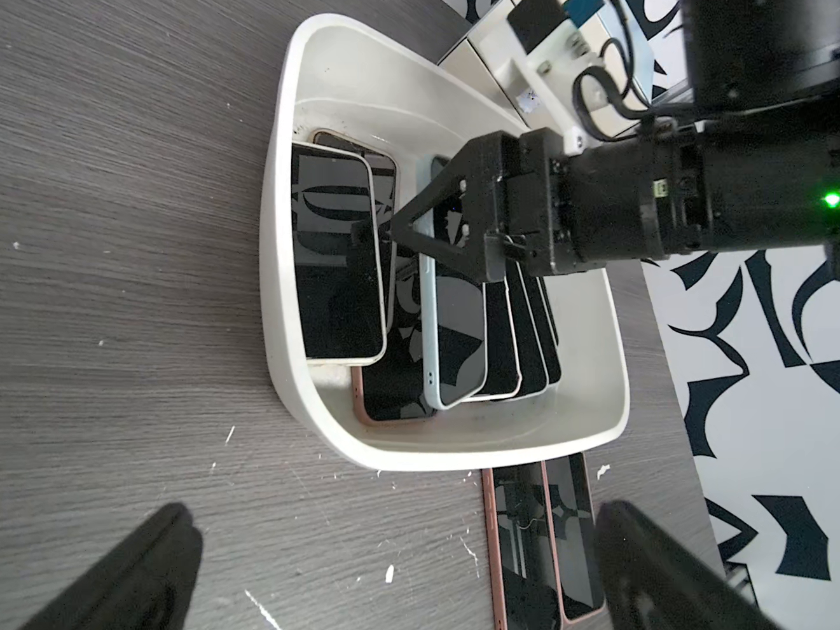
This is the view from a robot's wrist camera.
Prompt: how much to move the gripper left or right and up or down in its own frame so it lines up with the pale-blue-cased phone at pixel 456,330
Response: right 2.0 inches; down 3.1 inches

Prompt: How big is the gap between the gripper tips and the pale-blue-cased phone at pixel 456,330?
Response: 8.8 inches

